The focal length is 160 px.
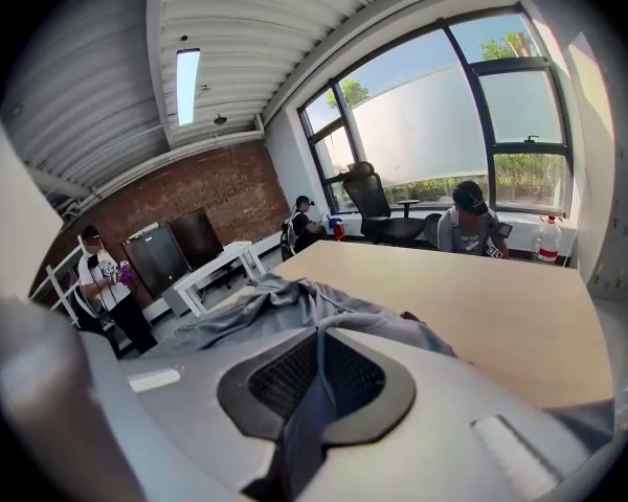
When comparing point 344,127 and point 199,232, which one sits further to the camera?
point 344,127

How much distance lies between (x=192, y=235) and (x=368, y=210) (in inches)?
65.42

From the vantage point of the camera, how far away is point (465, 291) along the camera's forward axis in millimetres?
243

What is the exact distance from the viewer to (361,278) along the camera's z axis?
1.406ft

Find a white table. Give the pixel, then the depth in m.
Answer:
[219,265], 1.286 m

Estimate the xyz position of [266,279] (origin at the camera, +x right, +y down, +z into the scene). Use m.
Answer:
(-0.173, 0.104, 0.555)

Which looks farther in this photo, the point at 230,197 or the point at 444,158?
the point at 230,197

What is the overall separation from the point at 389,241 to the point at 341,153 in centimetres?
178.3

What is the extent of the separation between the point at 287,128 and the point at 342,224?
2.024 meters

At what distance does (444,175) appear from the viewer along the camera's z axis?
1.378 metres

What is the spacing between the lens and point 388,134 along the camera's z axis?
1.610 m

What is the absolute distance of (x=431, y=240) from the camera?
4.464ft

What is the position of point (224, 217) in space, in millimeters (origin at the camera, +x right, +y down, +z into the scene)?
(-1799, -680, 2919)

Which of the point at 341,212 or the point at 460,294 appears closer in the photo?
the point at 460,294

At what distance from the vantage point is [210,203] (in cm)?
272.8

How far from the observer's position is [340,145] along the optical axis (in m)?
2.211

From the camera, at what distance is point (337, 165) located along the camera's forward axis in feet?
8.079

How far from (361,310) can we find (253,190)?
3.477m
